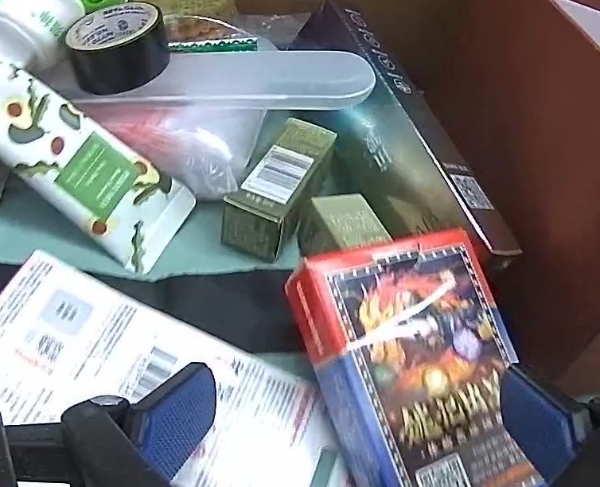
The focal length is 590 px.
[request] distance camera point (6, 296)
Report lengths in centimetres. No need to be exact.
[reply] 18 cm.
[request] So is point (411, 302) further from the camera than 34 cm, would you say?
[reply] No.
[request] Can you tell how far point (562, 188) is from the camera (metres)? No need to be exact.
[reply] 0.19 m.
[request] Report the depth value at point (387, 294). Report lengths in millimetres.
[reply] 167 mm.
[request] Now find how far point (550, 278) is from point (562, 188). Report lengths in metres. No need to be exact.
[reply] 0.03 m.
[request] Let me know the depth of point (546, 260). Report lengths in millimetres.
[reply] 198 mm.
